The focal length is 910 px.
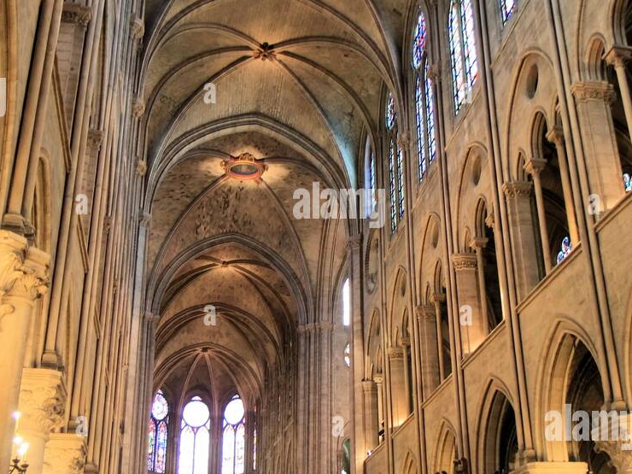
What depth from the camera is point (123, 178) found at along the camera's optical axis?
22405 millimetres

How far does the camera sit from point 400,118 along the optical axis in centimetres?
2691

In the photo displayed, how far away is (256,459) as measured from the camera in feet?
176

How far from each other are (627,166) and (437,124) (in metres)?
4.70

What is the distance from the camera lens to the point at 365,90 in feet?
102

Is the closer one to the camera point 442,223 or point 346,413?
point 442,223

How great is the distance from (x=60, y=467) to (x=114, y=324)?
9.46 m

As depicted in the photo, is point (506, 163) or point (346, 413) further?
point (346, 413)

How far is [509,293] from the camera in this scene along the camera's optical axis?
17.5m

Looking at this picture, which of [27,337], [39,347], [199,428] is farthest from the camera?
[199,428]

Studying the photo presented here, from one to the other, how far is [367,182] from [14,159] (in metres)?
24.4

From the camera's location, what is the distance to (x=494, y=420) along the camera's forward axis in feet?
61.7

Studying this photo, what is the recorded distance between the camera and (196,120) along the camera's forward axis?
1297 inches

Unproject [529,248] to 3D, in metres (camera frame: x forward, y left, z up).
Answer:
(17.59, -4.14, -0.23)

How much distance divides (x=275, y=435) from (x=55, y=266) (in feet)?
124

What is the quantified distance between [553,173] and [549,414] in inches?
294

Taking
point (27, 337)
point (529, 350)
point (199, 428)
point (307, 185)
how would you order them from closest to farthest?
point (27, 337)
point (529, 350)
point (307, 185)
point (199, 428)

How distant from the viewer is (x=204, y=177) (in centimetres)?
3737

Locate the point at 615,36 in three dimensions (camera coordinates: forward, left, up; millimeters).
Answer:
(14095, -4641, 3110)

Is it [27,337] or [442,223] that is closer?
[27,337]

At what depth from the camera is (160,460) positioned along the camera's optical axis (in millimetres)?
56734

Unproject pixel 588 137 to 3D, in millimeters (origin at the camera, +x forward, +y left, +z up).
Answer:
(14541, -4366, 1584)

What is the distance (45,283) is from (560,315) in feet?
30.9
